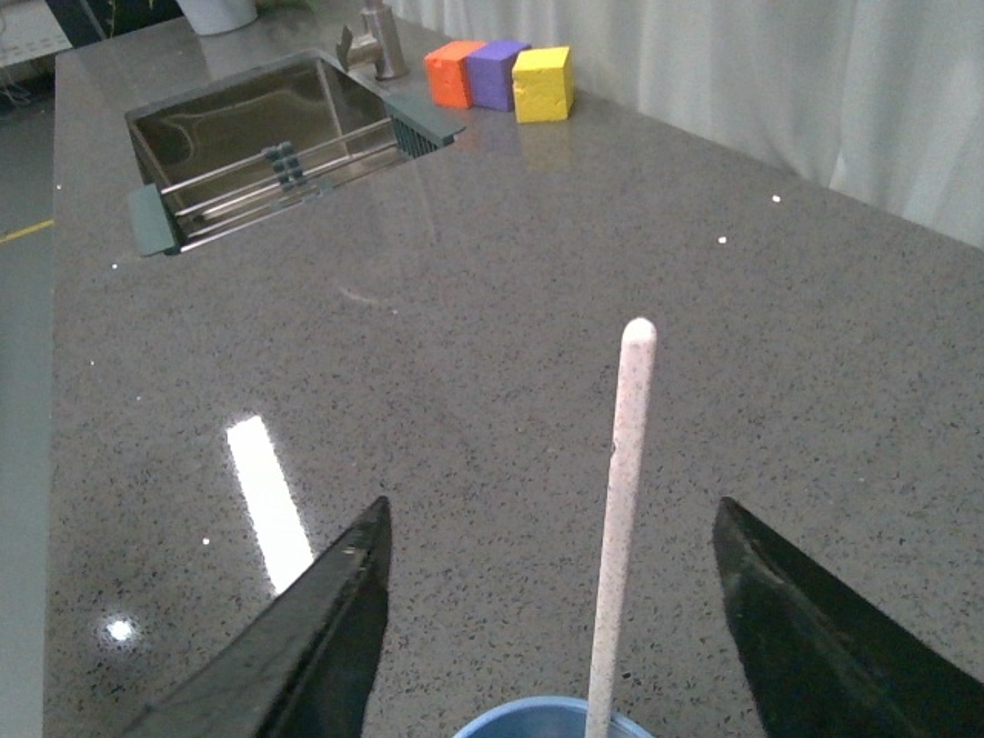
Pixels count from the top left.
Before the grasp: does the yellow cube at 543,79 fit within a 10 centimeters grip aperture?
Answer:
yes
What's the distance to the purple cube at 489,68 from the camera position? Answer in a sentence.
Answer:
The camera depth at the purple cube at 489,68 is 75.1 centimeters.
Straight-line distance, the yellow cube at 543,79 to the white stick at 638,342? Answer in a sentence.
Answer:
A straight line from the yellow cube at 543,79 to the white stick at 638,342 would be 69.1 centimeters long.
